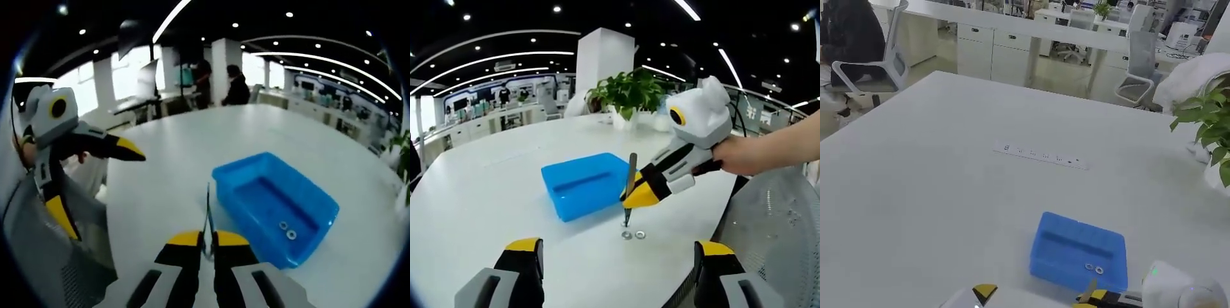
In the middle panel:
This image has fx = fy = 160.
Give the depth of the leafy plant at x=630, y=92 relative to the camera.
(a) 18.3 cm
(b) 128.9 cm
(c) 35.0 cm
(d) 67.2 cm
d
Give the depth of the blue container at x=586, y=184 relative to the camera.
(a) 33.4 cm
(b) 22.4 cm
a
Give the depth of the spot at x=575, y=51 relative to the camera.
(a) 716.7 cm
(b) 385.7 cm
b
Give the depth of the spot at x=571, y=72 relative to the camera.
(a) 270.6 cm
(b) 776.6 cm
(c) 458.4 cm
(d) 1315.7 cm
c
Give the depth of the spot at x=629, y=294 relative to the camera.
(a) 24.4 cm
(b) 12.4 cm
b
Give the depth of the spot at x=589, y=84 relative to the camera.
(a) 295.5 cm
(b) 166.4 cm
a
